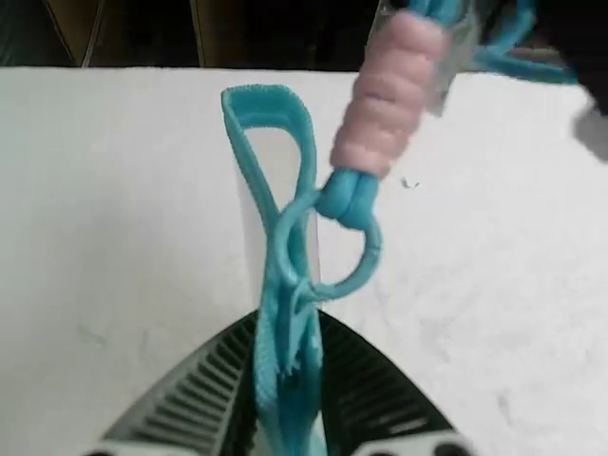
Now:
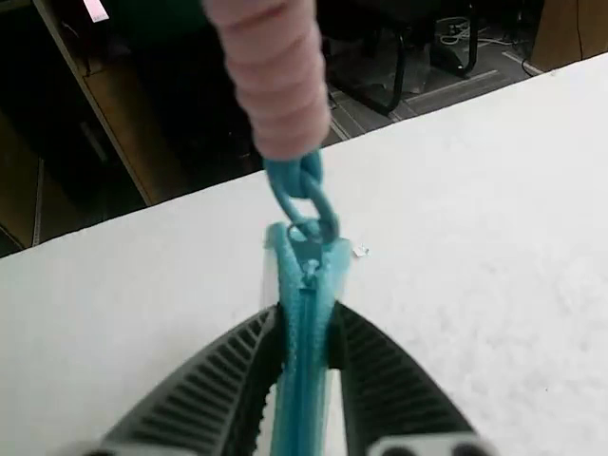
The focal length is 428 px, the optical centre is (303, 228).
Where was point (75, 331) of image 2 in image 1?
[145, 154]
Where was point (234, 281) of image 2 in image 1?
[293, 164]
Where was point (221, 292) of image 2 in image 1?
[280, 169]
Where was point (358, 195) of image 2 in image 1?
[427, 129]
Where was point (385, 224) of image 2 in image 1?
[442, 164]
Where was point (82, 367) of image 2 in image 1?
[146, 186]
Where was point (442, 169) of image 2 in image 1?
[512, 134]
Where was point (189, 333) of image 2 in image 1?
[244, 193]
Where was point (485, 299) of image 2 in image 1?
[504, 259]
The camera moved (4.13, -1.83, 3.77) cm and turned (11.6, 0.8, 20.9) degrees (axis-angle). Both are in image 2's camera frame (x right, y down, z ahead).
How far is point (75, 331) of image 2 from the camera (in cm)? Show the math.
Match in image 1: (145, 154)
Lens distortion: small
Corrected for the turn = (145, 154) rotated by (-11.6, -0.8, -20.9) degrees = (138, 302)
Parallax in x = 138 - 75 = 63 px
Pixels from centre = 138 - 303 = -165 px
Depth = (focal length · move right - pixels from centre · move ahead) / parallax = (428 · 4.13 - (-165) · 3.77) / 63 = (1767.64 - (-622.05)) / 63 = 2389.69 / 63 = 37.9 cm
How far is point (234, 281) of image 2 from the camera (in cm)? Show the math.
Match in image 1: (293, 164)
Lens distortion: small
Corrected for the turn = (293, 164) rotated by (-11.6, -0.8, -20.9) degrees = (281, 258)
Parallax in x = 281 - 234 = 47 px
Pixels from centre = 281 - 303 = -22 px
Depth = (focal length · move right - pixels from centre · move ahead) / parallax = (428 · 4.13 - (-22) · 3.77) / 47 = (1767.64 - (-82.94)) / 47 = 1850.58 / 47 = 39.4 cm
